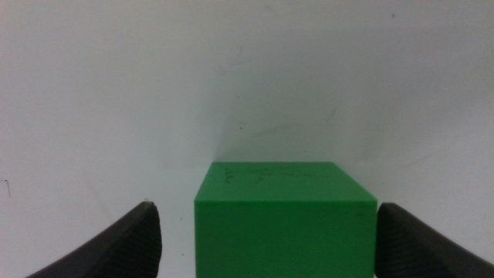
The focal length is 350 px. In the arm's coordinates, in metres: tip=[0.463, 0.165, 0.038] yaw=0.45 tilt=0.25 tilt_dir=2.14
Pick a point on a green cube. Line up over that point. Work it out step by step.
Green cube: pixel (285, 212)
Going straight down, the gripper lands at: (266, 231)
Error right in the image ≈ 0.005 m
Error up in the image ≈ 0.012 m
Image right, in the arm's axes = (cos(yaw), sin(yaw)) = (cos(0.45), sin(0.45)) = (0.900, 0.435)
Image up, in the arm's axes = (-sin(yaw), cos(yaw)) = (-0.435, 0.900)
Move = error right * image right + error up * image up = 0.005 * (0.900, 0.435) + 0.012 * (-0.435, 0.900) = (-0.001, 0.013) m
New position = tip + move = (0.463, 0.165) + (-0.001, 0.013) = (0.462, 0.178) m
Distance to move = sqrt((-0.001)^2 + 0.013^2) = 0.013 m
Lined up before the move (within 0.02 m)? 0.013 < 0.02, so yes
